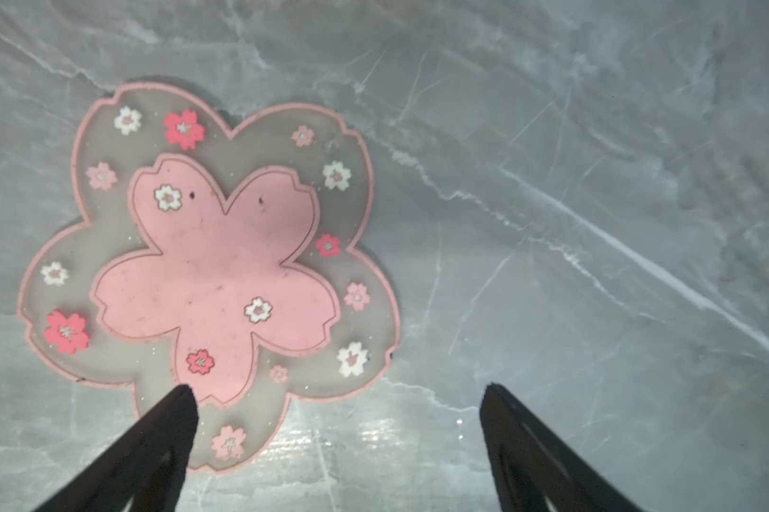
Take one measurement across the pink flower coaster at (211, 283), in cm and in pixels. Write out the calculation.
Physical size ≈ 14.0 cm
Edges: (80, 223), (398, 339)
Size in the image = √((398 - 80)² + (339 - 223)²) = 338 px
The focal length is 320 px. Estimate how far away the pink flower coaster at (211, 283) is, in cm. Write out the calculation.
Depth = focal length · physical size / size in the image = 320 · 14.0 / 338 = 13.3 cm
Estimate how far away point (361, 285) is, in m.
0.139
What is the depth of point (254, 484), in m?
0.144
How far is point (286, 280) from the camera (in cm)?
13.7
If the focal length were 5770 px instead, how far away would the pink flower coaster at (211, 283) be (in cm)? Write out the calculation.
Depth = focal length · physical size / size in the image = 5770 · 14.0 / 338 = 239.0 cm
